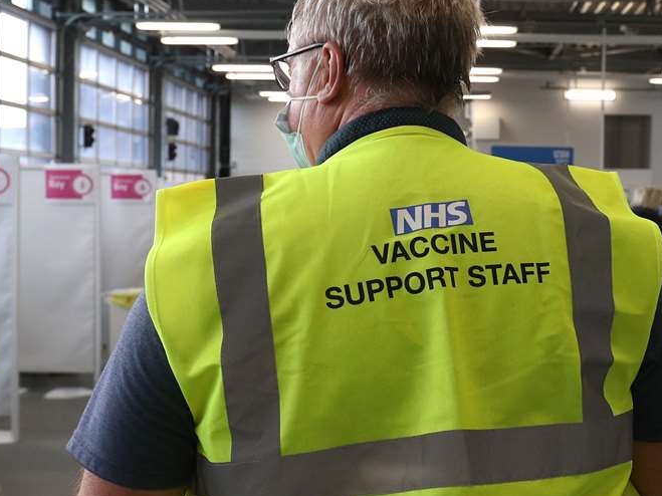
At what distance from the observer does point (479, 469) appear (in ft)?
3.26

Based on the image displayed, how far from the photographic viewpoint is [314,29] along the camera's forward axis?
1.18 m

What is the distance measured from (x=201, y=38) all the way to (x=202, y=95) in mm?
10027

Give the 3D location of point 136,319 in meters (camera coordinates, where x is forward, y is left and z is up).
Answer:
(1.06, 0.19, -0.07)

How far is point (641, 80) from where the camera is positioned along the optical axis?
2201cm

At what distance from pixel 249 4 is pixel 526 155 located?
810cm

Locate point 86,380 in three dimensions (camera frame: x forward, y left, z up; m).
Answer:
(9.89, 2.22, -1.22)

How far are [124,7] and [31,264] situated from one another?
1030cm

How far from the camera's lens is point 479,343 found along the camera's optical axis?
3.35 ft

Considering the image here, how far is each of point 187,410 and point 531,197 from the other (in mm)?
409

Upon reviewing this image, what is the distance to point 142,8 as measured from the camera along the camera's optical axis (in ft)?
56.9

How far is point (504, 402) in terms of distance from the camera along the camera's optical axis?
1021 mm

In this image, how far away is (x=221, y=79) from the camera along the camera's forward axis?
2475 centimetres

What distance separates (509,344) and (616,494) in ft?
0.75

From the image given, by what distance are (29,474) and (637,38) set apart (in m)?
11.4

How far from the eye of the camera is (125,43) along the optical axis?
762 inches

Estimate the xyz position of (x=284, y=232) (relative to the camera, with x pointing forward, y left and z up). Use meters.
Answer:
(0.99, 0.04, 0.01)

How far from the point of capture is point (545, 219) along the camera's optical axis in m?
1.06
